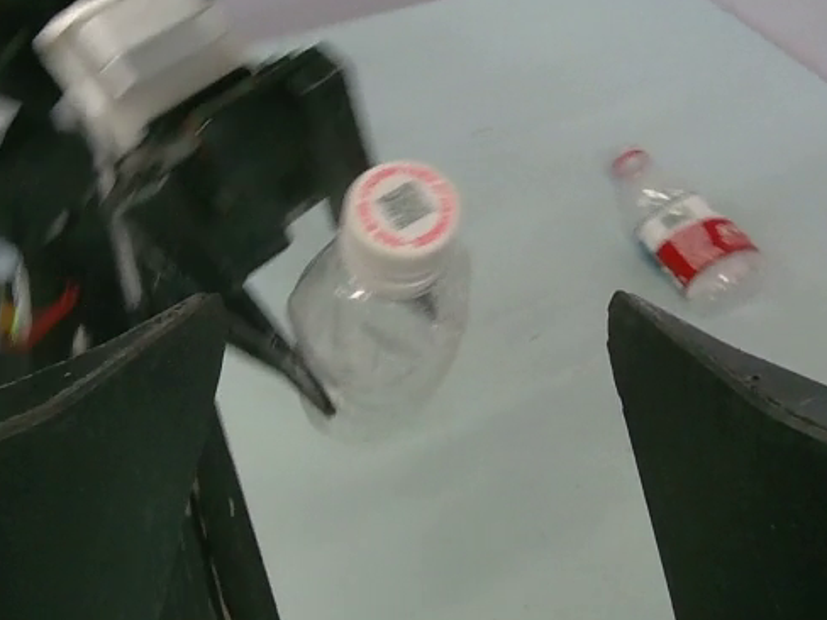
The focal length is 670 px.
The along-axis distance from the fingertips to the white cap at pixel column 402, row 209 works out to 2.8 cm.
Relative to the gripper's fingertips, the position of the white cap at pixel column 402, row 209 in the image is higher.
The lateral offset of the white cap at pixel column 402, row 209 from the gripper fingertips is 0.3 cm left.
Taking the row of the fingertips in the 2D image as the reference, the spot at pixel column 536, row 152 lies above it.
